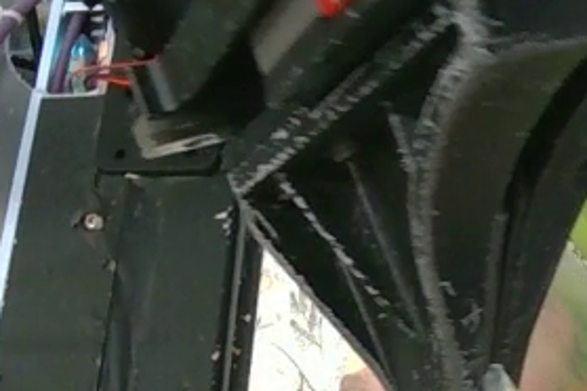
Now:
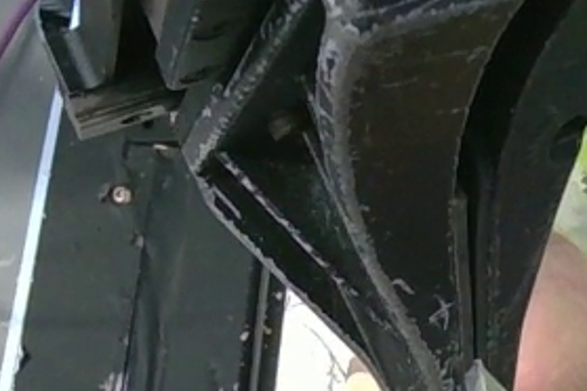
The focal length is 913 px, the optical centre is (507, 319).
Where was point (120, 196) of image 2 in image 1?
[93, 223]
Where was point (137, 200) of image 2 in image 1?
[109, 227]
